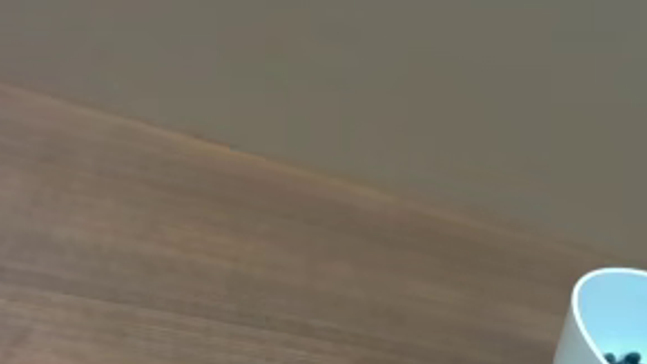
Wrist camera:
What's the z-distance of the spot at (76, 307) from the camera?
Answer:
Approx. 15.0 inches.
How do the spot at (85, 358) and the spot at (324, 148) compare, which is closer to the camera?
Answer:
The spot at (85, 358).
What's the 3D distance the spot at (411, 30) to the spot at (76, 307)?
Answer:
Approx. 13.1 inches.
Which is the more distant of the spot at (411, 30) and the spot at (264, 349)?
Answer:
The spot at (411, 30).
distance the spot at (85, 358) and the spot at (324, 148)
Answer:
Approx. 12.5 inches.
